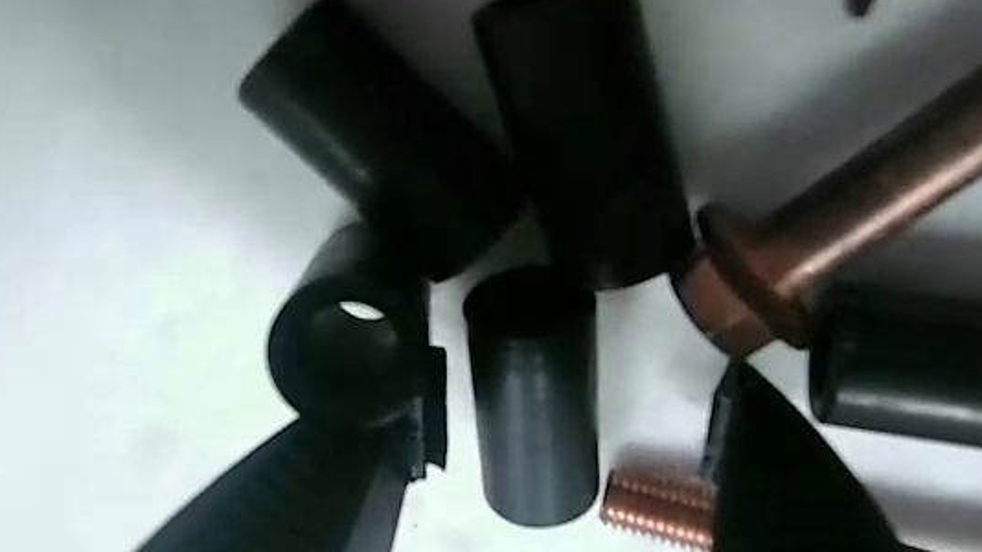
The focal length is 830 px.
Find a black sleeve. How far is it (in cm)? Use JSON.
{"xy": [532, 396], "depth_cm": 10.7}
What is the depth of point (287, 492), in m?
0.099
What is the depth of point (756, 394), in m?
0.110
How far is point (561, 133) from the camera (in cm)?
8.7
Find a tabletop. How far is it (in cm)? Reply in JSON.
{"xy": [56, 184], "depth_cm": 12.6}
